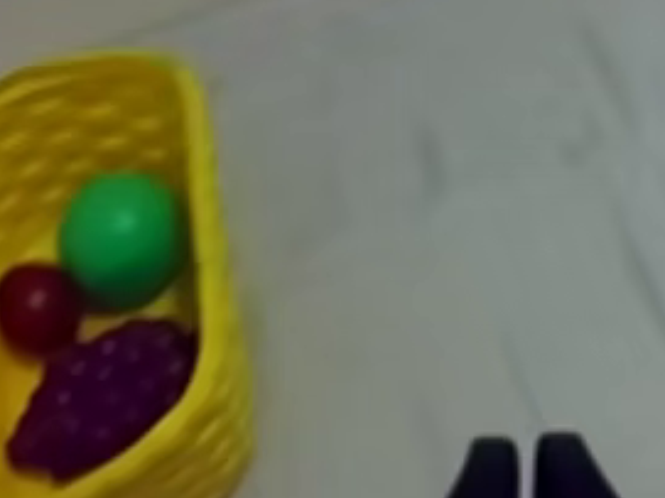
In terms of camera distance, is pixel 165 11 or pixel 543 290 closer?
pixel 543 290

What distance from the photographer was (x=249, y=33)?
61.9 cm

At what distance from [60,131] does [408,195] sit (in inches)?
7.91

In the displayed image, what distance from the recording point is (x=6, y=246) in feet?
1.748

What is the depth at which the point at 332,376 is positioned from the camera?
480mm

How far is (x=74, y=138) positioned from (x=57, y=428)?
0.170 metres

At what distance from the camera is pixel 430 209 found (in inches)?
20.06

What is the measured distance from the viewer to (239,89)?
0.600 metres

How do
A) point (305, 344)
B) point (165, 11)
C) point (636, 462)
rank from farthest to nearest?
point (165, 11), point (305, 344), point (636, 462)

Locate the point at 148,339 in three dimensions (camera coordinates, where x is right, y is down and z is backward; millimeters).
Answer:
(-91, 44, -459)

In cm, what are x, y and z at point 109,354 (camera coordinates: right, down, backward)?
(-11.0, 5.1, -45.5)

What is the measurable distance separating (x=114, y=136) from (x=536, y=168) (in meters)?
0.234

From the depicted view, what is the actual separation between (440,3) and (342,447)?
0.287 m

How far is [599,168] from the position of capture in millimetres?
489

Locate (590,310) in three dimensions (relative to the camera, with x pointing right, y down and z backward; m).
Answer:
(0.125, 0.030, -0.451)

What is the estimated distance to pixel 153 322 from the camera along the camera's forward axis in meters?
0.468

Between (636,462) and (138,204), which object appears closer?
(636,462)

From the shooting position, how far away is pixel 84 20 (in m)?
0.607

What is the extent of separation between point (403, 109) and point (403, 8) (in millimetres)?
82

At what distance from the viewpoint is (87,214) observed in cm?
49.4

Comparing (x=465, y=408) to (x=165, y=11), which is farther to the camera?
(x=165, y=11)

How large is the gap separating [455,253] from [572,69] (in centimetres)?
13.3

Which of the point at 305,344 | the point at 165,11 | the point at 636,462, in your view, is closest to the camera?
the point at 636,462
